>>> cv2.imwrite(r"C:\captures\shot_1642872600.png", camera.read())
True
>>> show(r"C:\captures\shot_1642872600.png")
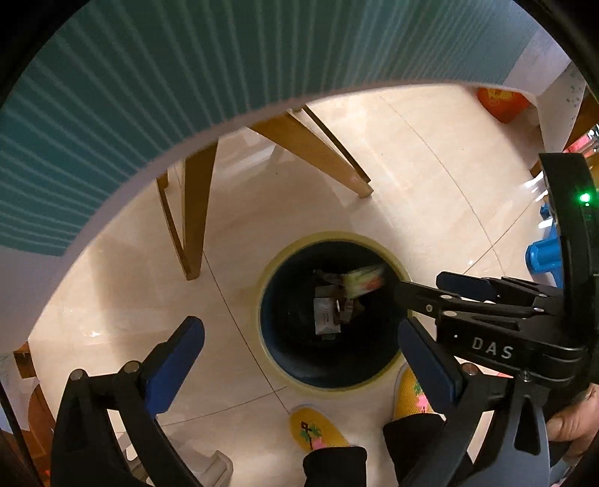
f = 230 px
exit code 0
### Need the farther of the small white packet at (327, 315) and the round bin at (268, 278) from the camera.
small white packet

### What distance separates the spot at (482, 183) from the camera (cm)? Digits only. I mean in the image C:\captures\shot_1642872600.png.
57.6

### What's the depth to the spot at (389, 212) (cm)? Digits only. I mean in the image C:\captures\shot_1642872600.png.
56.6

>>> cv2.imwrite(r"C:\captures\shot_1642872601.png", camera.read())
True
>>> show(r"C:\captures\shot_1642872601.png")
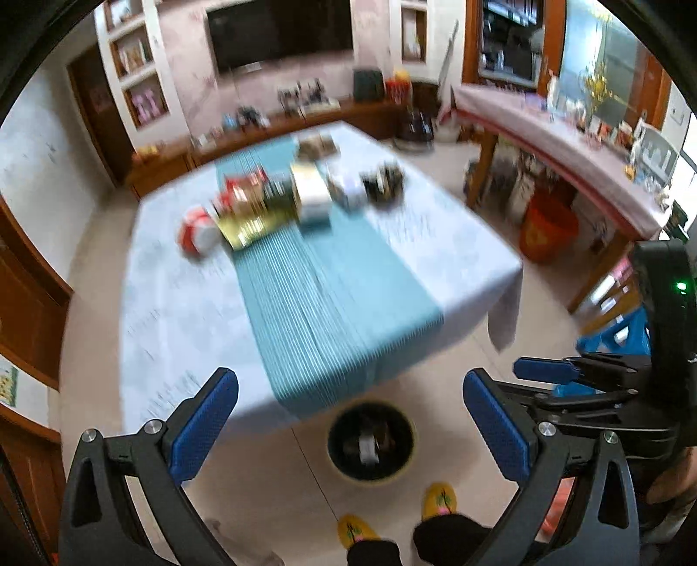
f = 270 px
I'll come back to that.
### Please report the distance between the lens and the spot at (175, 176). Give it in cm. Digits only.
132.5

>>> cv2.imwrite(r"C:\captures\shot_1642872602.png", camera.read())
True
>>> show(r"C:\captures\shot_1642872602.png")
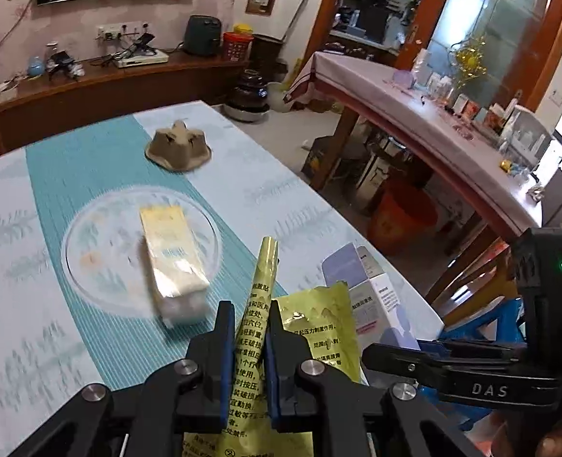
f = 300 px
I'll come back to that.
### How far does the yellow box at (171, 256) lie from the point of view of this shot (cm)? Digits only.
27.4

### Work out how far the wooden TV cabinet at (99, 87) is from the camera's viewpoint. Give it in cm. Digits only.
126.3

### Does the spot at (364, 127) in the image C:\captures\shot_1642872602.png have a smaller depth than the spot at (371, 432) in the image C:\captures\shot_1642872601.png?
nope

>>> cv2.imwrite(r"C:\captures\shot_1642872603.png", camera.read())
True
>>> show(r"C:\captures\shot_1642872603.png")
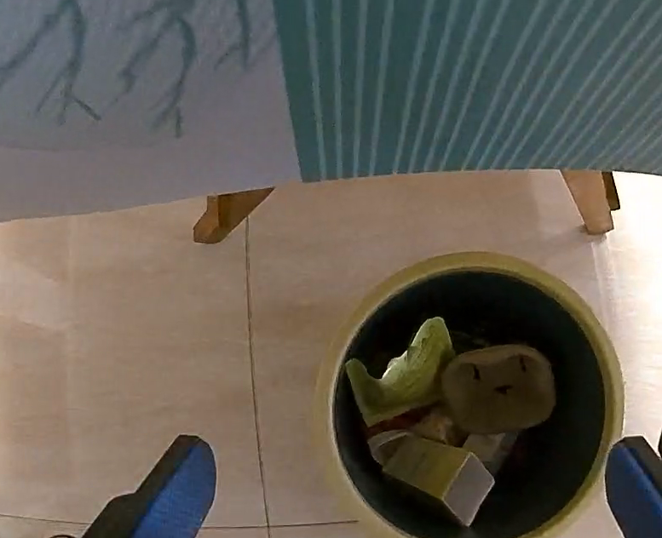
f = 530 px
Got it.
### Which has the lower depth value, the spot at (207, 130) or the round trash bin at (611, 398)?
spot at (207, 130)

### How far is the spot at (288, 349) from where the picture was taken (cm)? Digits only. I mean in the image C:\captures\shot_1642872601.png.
30.2

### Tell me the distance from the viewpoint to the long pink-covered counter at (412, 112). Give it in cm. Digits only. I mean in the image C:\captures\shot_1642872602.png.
93.7

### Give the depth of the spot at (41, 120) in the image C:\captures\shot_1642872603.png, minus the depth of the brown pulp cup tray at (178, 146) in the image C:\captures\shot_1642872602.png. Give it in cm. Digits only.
-34.6

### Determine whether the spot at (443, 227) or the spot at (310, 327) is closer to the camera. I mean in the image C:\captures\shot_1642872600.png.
spot at (310, 327)

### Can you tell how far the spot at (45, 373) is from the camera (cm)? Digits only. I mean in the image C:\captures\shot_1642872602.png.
18.7

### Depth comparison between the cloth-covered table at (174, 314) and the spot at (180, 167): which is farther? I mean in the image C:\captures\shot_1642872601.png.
spot at (180, 167)

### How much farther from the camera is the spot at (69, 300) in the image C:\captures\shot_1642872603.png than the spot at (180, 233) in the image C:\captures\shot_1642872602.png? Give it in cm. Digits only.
36.0

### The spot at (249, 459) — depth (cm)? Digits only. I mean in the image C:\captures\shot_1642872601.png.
75.6

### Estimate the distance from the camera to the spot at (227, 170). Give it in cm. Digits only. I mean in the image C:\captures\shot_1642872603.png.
9.6

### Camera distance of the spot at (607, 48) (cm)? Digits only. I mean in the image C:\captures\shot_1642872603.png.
6.2

